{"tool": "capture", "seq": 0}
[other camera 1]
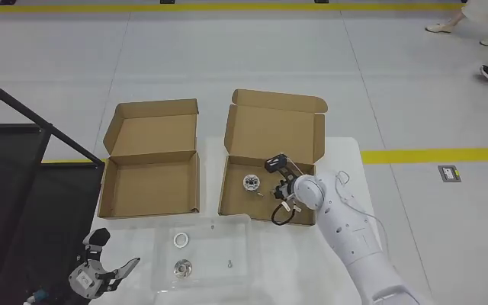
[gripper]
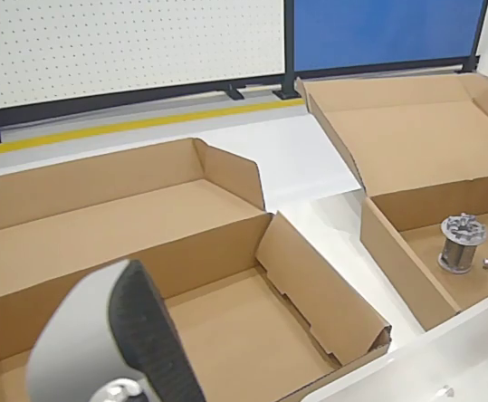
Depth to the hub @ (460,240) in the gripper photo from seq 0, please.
0.46 m
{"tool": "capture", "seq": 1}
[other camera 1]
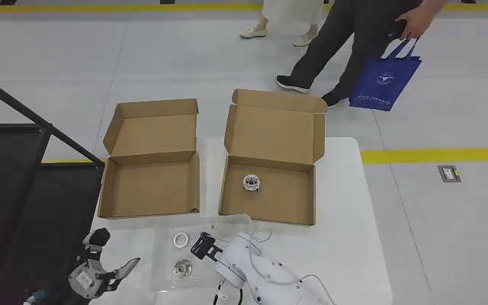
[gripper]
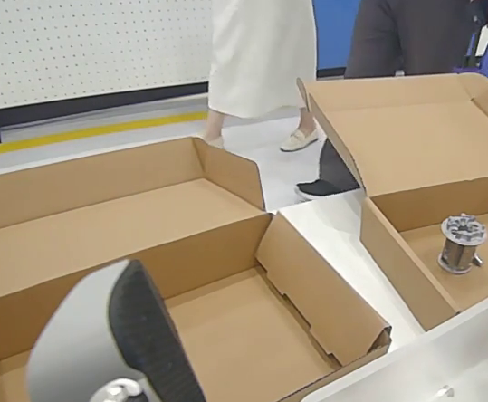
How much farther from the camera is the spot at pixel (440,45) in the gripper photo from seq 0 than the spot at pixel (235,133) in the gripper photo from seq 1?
0.37 m
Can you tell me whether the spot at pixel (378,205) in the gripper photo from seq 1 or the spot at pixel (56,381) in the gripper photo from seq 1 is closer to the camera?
the spot at pixel (56,381) in the gripper photo from seq 1
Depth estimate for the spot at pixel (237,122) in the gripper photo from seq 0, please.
2.16 m
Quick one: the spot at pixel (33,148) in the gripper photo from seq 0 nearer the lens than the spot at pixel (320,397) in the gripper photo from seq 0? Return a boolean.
false
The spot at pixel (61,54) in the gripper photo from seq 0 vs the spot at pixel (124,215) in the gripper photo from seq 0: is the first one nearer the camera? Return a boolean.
false
